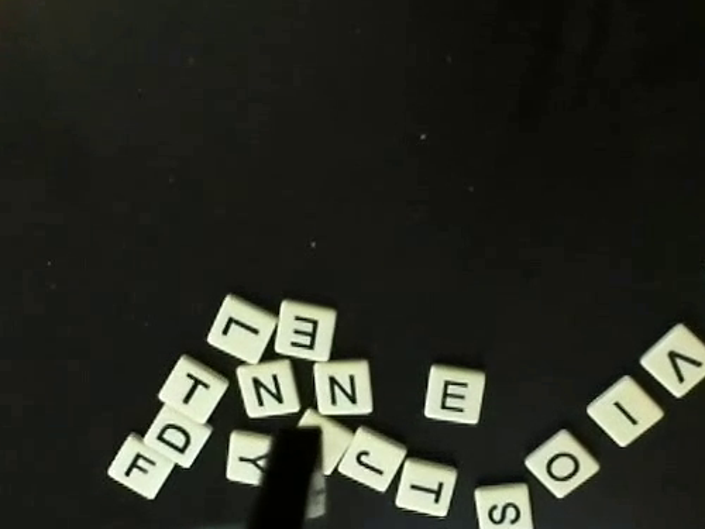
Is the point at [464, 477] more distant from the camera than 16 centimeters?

yes

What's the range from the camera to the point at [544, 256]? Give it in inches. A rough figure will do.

13 inches

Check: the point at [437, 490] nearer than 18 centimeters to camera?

no

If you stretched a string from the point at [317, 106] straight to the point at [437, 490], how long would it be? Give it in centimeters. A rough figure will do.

14 centimeters

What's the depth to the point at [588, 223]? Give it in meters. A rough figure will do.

0.32 meters

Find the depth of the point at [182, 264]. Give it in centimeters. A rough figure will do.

35 centimeters

